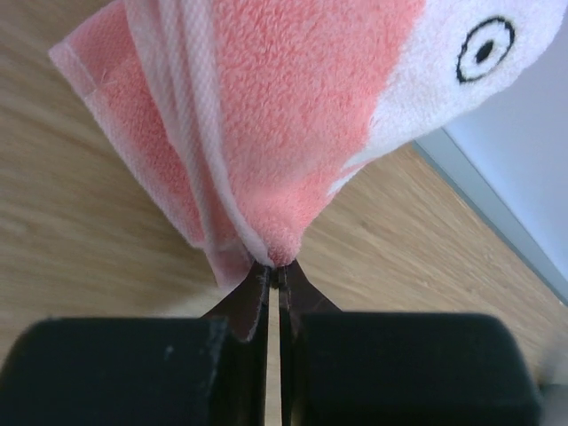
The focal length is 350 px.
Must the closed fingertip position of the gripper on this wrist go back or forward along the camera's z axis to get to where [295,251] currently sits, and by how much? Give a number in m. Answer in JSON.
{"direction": "back", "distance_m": 0.021}

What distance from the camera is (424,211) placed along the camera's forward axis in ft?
0.731

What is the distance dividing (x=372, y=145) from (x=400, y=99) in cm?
1.5

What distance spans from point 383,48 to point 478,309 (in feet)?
0.952

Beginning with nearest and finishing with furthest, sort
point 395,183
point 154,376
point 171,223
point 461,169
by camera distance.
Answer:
point 154,376 → point 171,223 → point 395,183 → point 461,169

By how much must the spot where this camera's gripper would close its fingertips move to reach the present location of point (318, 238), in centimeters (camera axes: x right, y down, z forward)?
(2.0, -0.7, 2.4)

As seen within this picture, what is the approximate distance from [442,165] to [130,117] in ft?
0.621

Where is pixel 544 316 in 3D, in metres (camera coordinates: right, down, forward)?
(0.320, 0.125, 0.424)

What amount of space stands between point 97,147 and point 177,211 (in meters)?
0.032

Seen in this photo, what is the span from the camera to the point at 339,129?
10.1cm

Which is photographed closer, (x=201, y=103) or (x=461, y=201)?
(x=201, y=103)

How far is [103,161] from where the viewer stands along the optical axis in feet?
0.366

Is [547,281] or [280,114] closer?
[280,114]

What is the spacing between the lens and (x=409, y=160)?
202 mm

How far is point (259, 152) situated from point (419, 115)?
0.049 meters

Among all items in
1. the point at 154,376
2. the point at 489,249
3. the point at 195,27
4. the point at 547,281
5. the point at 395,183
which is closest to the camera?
the point at 154,376

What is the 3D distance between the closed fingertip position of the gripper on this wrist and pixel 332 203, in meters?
0.044

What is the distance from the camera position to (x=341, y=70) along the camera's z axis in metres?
0.092

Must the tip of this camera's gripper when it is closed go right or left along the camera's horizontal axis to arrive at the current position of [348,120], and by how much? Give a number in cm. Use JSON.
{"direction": "right", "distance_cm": 2.2}

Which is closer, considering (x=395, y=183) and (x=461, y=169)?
(x=395, y=183)

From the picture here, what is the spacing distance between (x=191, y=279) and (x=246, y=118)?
2.88 inches

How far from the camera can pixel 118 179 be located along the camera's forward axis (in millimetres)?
115

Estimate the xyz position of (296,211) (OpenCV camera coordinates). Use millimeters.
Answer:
(4, -1, 121)

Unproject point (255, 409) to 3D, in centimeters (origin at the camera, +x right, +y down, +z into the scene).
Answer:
(-0.6, 3.7, 6.5)

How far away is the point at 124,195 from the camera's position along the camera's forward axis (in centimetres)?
11.7

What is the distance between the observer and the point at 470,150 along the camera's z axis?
22.5 centimetres

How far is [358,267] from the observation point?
19.7cm
